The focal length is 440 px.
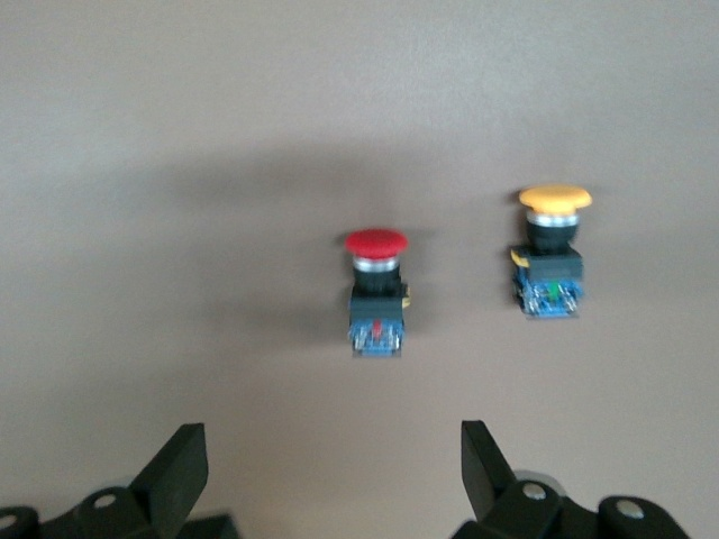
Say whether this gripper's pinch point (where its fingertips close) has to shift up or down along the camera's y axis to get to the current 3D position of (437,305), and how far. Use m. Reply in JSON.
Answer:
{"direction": "up", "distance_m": 0.036}

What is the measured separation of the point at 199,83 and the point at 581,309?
11.22 inches

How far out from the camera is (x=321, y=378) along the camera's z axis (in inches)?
12.55

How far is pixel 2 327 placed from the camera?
0.313 meters

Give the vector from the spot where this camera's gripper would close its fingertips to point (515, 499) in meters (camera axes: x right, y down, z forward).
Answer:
(0.047, -0.006, -0.062)

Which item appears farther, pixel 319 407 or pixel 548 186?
pixel 319 407

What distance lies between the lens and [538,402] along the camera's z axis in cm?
31.9

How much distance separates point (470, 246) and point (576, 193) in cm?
7.0

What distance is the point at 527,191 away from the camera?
26.5cm

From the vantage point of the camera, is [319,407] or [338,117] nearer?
[338,117]

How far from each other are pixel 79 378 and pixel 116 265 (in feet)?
0.331

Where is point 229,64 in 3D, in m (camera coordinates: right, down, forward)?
(-0.078, -0.121, 0.253)

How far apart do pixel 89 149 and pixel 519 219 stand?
276mm

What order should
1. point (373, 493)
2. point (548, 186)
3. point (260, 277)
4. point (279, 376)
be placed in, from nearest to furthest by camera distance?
point (548, 186), point (260, 277), point (279, 376), point (373, 493)

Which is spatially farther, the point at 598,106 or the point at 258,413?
the point at 258,413

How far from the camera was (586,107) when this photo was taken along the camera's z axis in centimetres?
25.4

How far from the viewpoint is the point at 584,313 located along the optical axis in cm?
29.6

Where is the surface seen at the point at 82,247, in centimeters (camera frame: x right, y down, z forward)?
(-18.9, -1.6, 29.2)

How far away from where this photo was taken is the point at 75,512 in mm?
101

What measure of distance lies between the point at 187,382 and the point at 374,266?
0.173 meters

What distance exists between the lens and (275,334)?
1.012 ft

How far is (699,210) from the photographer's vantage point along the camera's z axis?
0.271 m

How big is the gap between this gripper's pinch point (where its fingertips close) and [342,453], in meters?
0.194

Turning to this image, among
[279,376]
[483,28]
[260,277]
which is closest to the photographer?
[483,28]

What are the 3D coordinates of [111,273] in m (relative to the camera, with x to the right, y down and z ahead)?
(-0.172, 0.001, 0.297)

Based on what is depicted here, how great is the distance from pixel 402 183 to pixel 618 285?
161mm

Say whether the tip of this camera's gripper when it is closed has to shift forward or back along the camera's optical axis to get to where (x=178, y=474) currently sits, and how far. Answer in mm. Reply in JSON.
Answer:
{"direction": "back", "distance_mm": 38}
